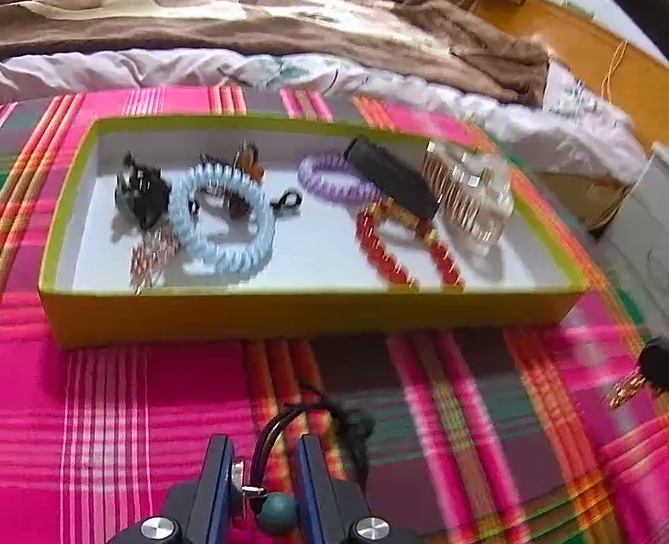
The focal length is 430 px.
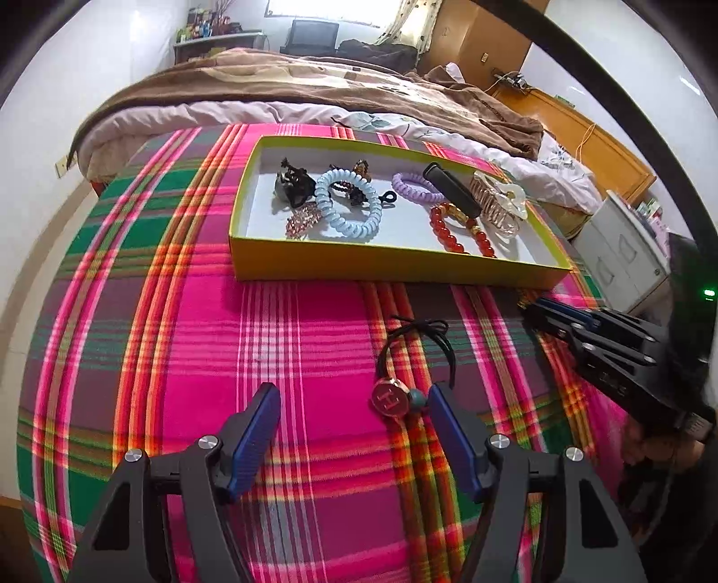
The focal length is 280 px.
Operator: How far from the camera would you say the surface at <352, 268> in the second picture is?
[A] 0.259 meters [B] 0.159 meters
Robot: [B]
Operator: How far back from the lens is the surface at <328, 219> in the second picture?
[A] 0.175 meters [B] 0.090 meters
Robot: [A]
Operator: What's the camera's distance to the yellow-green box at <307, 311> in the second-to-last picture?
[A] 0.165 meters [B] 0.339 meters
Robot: [A]
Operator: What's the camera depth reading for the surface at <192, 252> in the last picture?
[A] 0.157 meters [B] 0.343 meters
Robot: [A]
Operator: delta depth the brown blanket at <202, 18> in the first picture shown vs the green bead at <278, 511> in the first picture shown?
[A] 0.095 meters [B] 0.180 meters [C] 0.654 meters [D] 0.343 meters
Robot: [C]
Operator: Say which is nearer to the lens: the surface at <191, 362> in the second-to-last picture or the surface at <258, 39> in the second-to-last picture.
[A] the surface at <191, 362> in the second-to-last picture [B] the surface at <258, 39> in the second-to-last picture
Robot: [A]
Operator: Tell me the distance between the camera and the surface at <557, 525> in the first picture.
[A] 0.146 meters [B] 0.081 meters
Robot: [A]
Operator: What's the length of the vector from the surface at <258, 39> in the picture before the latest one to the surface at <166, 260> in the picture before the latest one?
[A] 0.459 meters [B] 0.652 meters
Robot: [B]
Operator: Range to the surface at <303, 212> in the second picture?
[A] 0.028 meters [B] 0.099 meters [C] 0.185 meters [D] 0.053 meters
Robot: [C]
